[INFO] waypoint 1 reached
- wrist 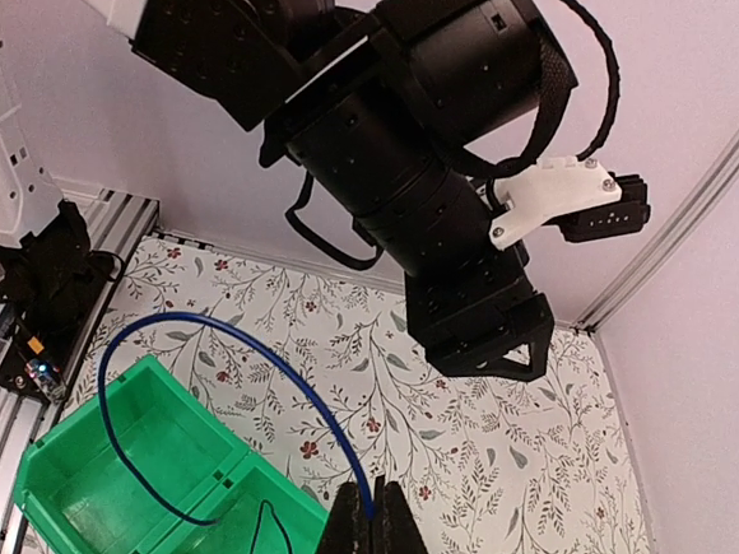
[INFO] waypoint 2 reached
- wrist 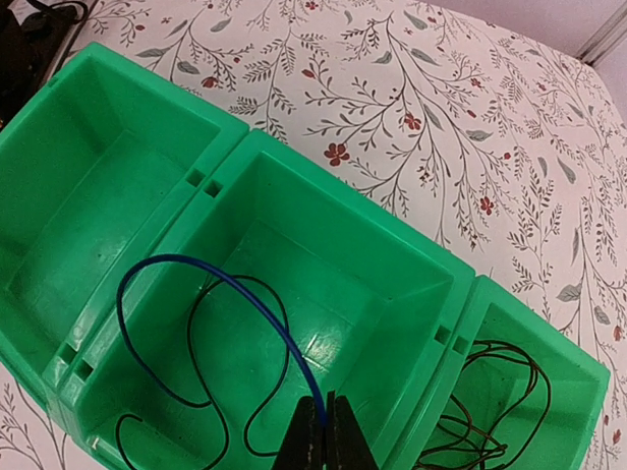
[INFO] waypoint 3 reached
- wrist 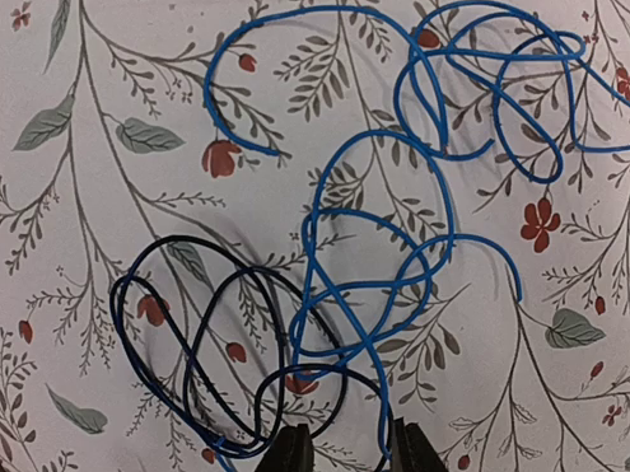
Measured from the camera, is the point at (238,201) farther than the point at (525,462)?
No

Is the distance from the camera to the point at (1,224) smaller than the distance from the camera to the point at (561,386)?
Yes

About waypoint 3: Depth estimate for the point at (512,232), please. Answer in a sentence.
In camera coordinates, the point at (512,232) has a depth of 0.145 meters.

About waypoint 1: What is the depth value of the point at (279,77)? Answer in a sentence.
The camera sees the point at (279,77) at a depth of 0.144 meters.

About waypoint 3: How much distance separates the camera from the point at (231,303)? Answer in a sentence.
The range from the camera to the point at (231,303) is 0.143 meters.

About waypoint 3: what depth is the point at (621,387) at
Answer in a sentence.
Along the camera's viewing axis, the point at (621,387) is 0.160 meters out.

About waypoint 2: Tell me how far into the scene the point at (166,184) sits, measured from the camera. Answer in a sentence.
The point at (166,184) is at a depth of 0.212 meters.

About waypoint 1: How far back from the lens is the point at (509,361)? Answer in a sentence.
Along the camera's viewing axis, the point at (509,361) is 0.238 meters out.

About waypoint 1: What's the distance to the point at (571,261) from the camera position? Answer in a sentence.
The range from the camera to the point at (571,261) is 0.620 meters.

